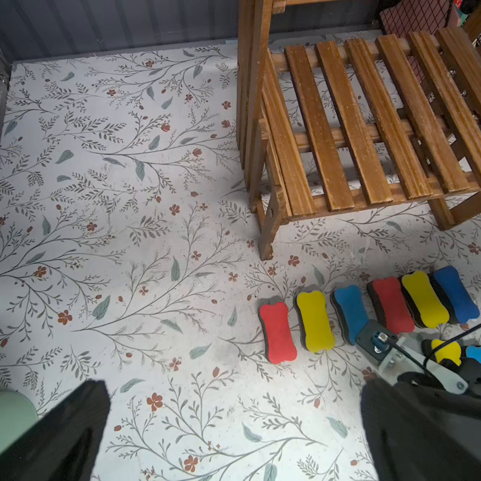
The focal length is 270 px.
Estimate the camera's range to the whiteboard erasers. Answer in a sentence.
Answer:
The picture puts the whiteboard erasers at a depth of 35.1 cm.
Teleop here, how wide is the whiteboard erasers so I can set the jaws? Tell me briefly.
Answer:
The whiteboard erasers have a width of 3.9 cm.
